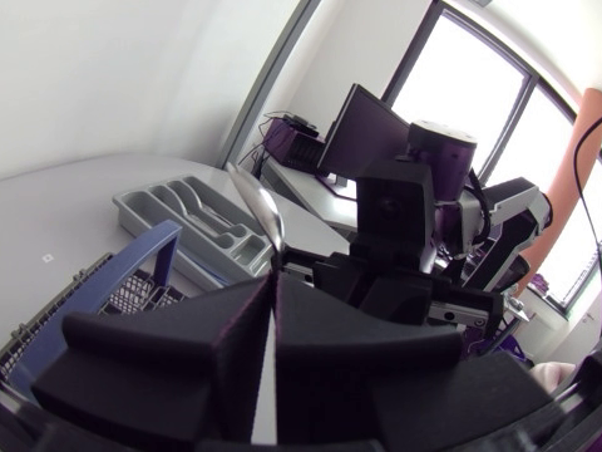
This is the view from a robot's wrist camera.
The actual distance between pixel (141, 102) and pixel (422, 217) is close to 85 cm.
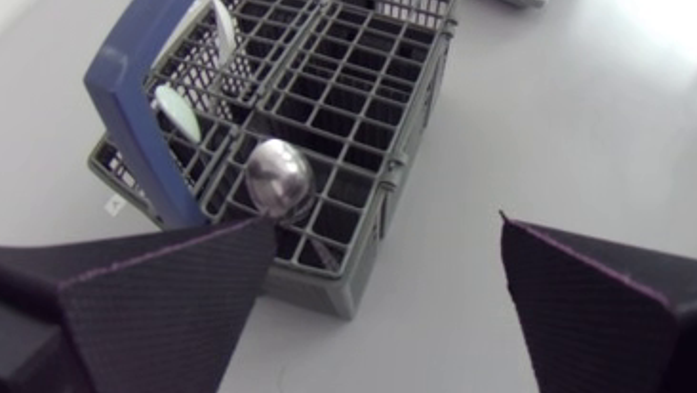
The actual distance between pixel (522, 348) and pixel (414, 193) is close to 14 cm.
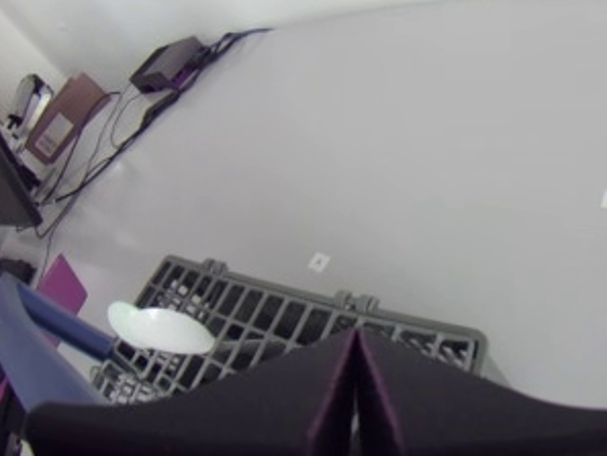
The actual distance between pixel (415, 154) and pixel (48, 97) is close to 130 cm.
